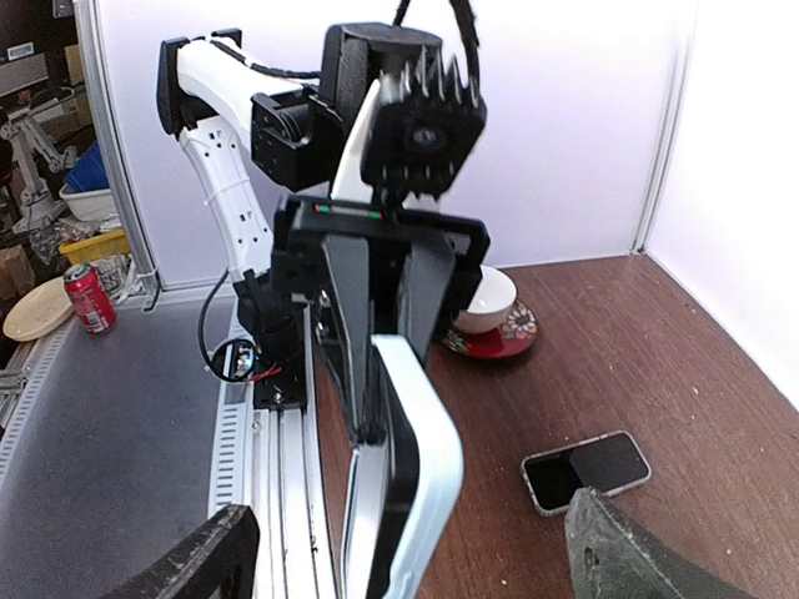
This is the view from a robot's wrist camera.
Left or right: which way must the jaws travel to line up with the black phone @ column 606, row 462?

Right

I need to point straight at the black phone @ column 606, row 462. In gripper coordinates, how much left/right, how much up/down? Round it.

Right 0.23m, then down 0.26m

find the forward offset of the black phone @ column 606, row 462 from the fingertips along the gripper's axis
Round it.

Roughly 0.25m

